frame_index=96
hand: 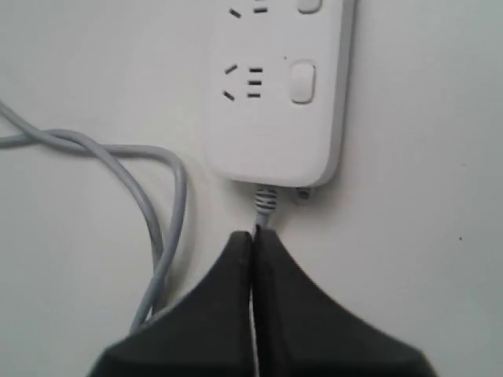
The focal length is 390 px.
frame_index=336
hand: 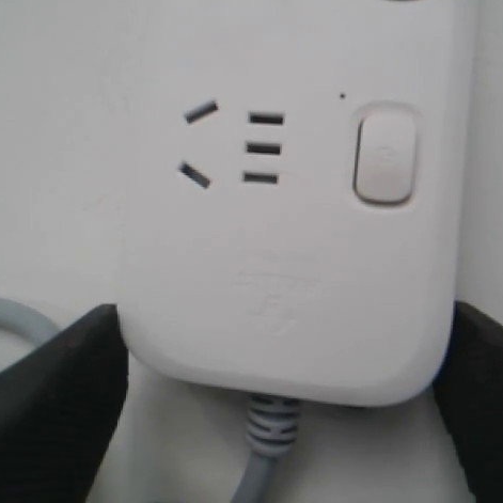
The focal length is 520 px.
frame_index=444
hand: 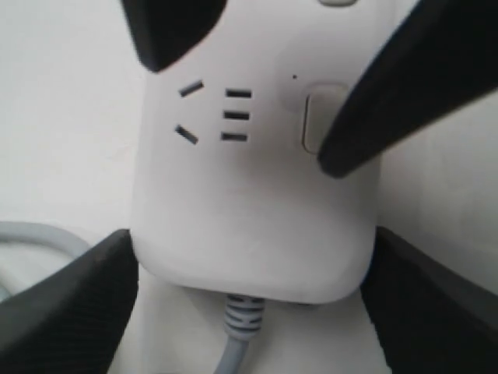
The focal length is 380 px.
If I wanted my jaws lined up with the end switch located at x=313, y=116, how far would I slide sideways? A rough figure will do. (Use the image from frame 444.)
Right: 16 millimeters
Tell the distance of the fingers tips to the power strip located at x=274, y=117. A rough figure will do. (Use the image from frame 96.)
Around 90 millimeters
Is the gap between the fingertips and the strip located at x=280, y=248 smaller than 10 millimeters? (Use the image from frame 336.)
No
